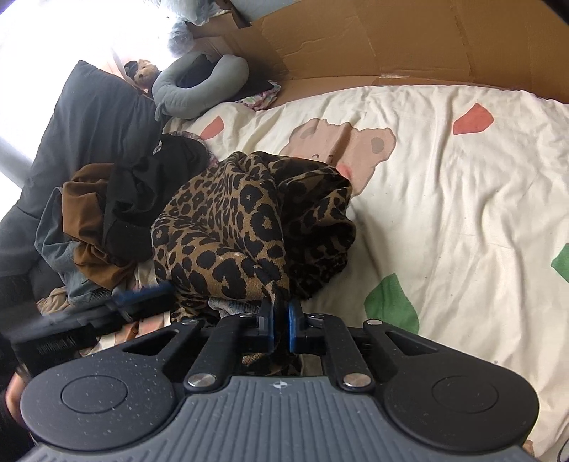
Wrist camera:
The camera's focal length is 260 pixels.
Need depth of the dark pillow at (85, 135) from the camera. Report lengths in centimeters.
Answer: 52.7 cm, roughly.
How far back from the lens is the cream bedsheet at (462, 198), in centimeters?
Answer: About 22.2 cm from the camera.
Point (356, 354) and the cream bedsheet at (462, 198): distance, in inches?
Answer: The distance is about 9.2 in.
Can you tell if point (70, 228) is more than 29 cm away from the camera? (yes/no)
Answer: Yes
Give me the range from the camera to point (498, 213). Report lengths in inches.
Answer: The depth is 7.6 in.
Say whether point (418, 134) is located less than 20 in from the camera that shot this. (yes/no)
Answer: Yes
